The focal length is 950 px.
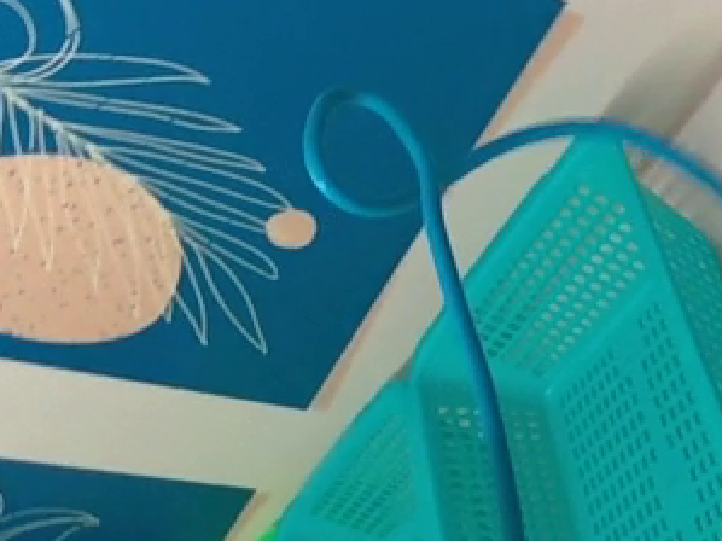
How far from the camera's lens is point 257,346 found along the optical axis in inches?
30.23

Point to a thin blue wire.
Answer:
(488, 411)

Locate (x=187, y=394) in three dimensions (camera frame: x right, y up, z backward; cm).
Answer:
(-13.8, -10.2, -79.8)

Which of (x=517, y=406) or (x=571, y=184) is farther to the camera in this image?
(x=517, y=406)

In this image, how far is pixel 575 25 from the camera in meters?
0.593

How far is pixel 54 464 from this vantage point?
84.1cm

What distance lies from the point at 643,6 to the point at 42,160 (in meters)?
0.382

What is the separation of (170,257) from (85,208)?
0.066m

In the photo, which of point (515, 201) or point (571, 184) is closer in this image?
point (571, 184)

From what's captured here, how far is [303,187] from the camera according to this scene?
0.662 metres

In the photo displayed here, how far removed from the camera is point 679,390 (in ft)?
1.897

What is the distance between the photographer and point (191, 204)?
2.173 ft

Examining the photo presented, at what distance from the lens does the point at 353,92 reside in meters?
0.608

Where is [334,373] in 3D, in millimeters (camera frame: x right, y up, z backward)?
(-20, -86, -801)

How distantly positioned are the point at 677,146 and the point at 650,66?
62mm

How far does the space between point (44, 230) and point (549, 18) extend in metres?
0.353

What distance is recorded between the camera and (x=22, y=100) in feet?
1.958

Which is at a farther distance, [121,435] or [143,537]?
[143,537]
